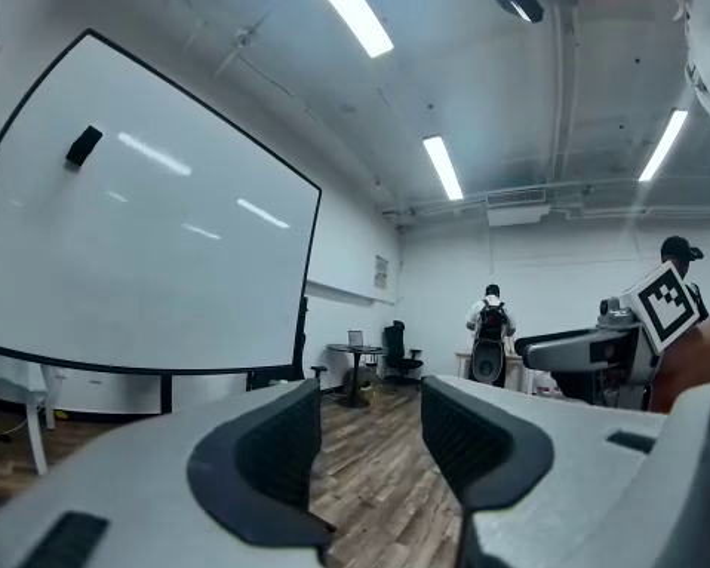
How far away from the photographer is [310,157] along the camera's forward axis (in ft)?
8.924

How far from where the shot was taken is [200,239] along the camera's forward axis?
66.6 cm

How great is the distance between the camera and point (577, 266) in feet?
9.203

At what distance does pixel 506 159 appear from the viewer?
257.2 cm

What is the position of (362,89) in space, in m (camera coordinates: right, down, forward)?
(0.043, -2.116, 1.963)

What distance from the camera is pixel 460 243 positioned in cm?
407.4

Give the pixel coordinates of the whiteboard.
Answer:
(119, 236)

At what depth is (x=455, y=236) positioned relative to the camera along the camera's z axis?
13.615ft

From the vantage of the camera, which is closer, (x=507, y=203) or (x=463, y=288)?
(x=507, y=203)

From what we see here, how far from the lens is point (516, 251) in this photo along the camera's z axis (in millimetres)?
3452

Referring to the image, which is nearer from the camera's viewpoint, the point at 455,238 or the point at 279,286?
the point at 279,286

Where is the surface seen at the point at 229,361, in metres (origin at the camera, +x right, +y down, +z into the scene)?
(-0.462, 0.284, 0.757)

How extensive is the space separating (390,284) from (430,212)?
1586 mm

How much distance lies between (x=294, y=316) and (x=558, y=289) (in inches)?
164.61

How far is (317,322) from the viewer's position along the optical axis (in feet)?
9.763

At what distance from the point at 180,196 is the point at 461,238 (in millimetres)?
4423

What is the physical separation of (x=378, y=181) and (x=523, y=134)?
2117 millimetres

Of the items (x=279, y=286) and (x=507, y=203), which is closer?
(x=279, y=286)
